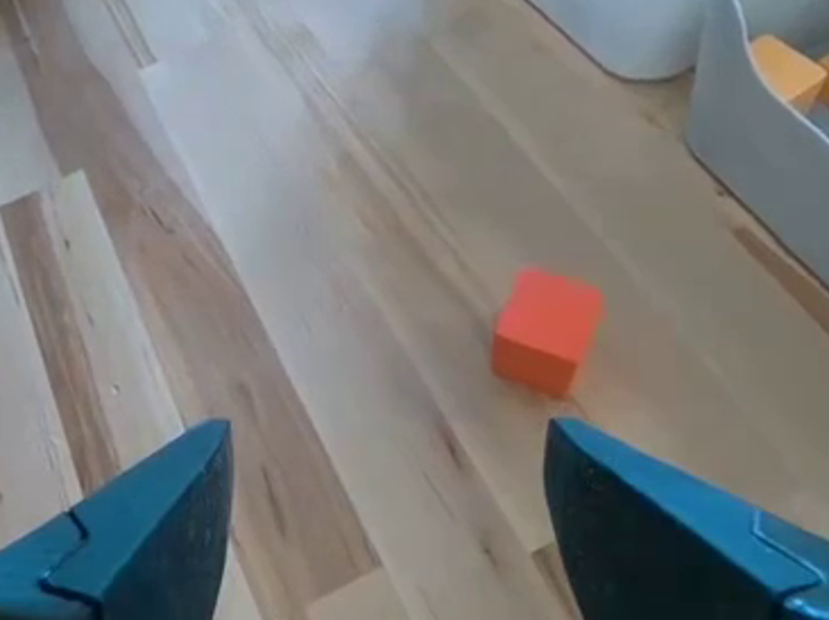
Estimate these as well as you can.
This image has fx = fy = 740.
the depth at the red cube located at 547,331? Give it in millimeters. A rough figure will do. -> 245
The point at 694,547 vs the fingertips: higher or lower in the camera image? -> lower
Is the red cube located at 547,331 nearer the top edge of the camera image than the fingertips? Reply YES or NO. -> YES
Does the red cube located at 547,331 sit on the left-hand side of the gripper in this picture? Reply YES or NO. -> NO
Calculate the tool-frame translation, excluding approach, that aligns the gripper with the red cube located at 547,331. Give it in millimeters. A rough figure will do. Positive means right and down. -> (62, 33)
